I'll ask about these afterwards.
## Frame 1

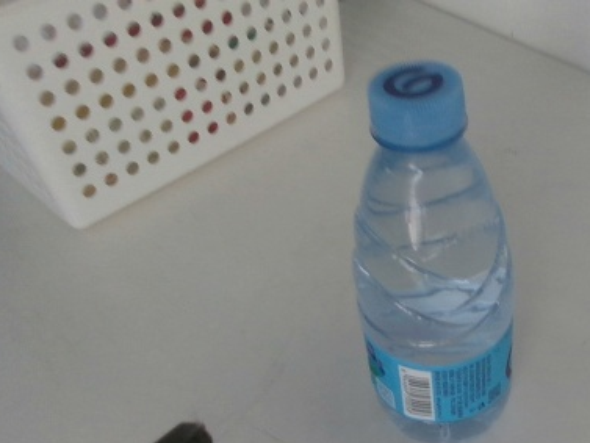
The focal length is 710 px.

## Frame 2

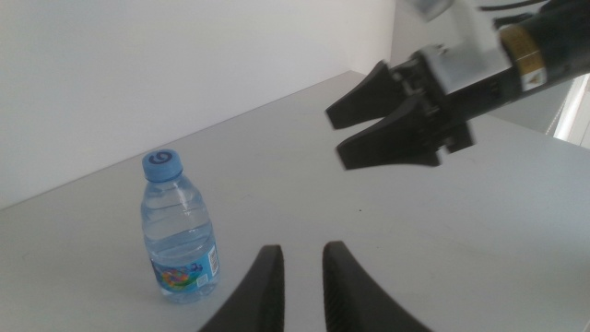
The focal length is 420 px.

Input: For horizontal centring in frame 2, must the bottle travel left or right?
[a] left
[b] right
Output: b
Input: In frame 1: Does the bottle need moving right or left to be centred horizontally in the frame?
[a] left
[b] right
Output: a
